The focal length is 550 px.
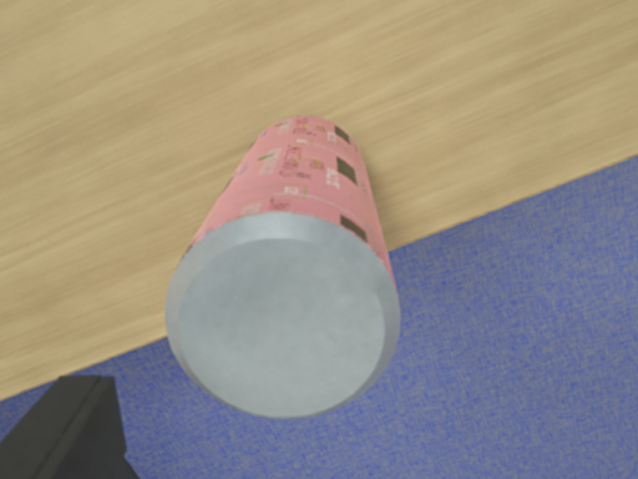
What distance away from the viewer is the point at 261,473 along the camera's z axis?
3.696ft

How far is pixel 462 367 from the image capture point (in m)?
1.024

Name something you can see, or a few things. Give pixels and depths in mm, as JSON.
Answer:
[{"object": "can", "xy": [288, 280], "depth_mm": 114}]

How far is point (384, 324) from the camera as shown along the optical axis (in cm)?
11.8

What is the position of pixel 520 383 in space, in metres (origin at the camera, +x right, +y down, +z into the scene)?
(0.385, 0.275, 1.036)

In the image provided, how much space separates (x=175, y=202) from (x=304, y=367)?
0.488ft

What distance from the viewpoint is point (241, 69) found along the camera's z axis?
22.8 centimetres

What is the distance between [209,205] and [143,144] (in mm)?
39

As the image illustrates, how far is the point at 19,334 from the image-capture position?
0.277 metres

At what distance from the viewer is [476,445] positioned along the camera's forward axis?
3.586ft

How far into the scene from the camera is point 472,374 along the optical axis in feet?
3.380

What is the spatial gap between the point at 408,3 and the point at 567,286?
0.863 m

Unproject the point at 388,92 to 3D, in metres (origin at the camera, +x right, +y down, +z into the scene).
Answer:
(0.029, -0.062, 0.230)

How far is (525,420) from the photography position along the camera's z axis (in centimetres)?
106.8
